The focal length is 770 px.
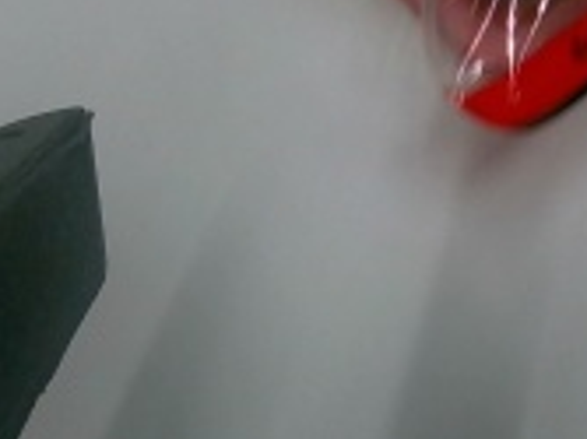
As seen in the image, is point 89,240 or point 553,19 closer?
point 89,240

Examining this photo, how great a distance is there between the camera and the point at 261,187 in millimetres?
135

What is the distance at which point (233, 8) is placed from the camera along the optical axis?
152 mm

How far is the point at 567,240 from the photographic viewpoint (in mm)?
140

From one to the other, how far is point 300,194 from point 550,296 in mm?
48

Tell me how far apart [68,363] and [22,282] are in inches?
1.56

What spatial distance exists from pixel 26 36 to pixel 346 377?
0.278 ft

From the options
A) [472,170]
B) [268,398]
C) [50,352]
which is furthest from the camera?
[472,170]

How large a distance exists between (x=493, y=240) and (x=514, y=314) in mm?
14

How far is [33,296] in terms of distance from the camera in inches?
3.32

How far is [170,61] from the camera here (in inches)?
5.68

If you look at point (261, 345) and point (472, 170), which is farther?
point (472, 170)

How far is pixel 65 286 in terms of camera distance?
9.2 cm

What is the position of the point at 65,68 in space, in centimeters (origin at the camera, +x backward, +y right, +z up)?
(-14.1, -4.1, 2.8)

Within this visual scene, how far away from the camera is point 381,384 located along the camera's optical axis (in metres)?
0.123

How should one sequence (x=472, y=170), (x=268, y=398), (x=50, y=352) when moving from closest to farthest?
1. (x=50, y=352)
2. (x=268, y=398)
3. (x=472, y=170)

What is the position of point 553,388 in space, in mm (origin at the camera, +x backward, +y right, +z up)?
(-127, 44, -28)

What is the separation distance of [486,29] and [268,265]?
5.8 cm

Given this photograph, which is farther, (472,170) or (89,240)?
(472,170)

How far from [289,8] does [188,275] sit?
0.201 ft

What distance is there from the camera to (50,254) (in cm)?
8.8

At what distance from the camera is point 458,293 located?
0.433ft

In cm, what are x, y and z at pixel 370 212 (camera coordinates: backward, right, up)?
(-13.6, 1.4, 0.1)
